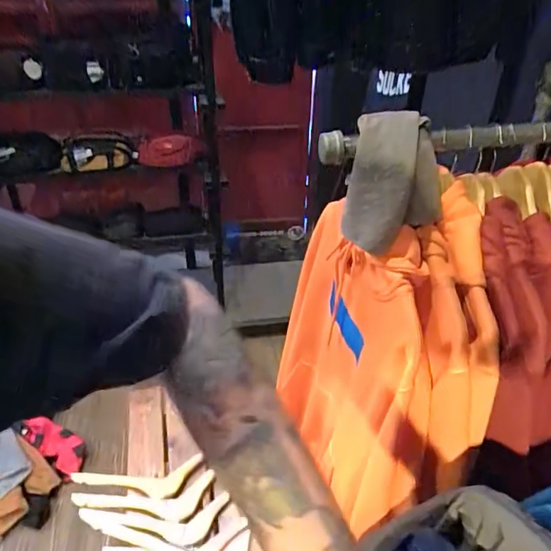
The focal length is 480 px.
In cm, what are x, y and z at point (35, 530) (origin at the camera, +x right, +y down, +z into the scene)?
(-73.2, 78.0, 145.6)

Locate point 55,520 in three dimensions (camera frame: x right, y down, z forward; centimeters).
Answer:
(-68.1, 75.7, 147.6)

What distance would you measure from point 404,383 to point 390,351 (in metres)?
0.053

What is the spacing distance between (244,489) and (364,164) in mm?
494

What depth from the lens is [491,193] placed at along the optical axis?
69.9cm

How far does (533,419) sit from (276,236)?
6.133 ft

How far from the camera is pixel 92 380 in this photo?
0.286m

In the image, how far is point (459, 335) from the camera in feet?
2.067

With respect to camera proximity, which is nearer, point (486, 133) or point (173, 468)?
point (486, 133)

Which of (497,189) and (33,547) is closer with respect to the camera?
(497,189)

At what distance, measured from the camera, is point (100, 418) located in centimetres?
167.8

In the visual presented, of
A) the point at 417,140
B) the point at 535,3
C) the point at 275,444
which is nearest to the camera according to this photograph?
the point at 275,444

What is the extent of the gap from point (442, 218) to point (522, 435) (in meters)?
0.334

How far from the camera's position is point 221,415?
0.953 ft

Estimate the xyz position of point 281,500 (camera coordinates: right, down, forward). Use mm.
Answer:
(3, 128, 271)

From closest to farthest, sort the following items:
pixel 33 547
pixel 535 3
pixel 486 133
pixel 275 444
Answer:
pixel 275 444 → pixel 486 133 → pixel 535 3 → pixel 33 547

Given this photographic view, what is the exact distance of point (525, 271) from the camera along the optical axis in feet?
2.197

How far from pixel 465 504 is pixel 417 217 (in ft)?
1.348

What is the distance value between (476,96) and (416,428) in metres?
0.701

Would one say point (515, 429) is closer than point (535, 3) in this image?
Yes

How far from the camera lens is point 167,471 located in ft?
3.687

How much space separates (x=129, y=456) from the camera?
117.8cm

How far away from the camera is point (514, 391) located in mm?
667
